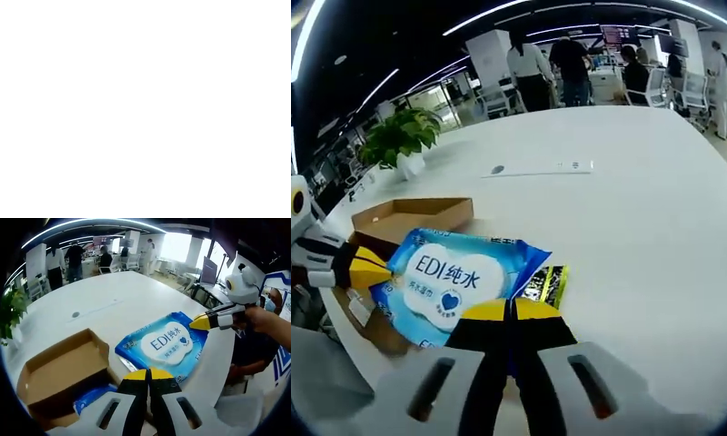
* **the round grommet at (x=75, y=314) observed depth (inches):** 13.3
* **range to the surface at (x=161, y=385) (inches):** 2.7
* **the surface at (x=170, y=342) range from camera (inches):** 6.5
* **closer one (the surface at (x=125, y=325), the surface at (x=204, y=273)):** surface at (x=125, y=325)
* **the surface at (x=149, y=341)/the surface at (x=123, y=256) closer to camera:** surface at (x=149, y=341)
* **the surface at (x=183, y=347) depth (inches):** 6.4
